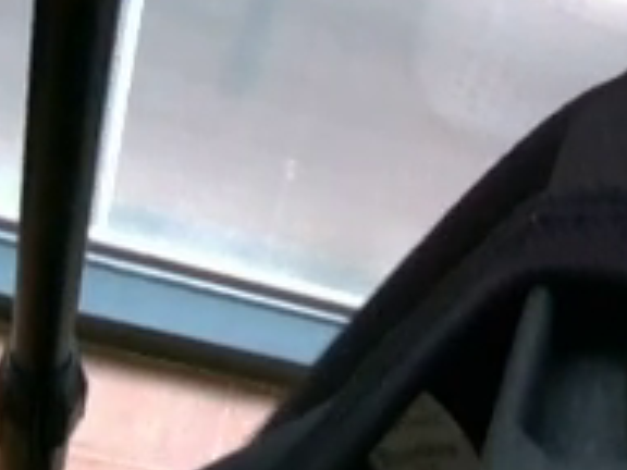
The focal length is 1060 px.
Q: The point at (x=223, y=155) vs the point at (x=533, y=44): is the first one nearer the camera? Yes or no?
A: no
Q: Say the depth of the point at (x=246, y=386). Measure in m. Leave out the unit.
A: 1.42
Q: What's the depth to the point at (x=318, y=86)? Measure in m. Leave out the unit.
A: 1.25
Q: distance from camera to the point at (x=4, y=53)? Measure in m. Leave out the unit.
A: 1.27
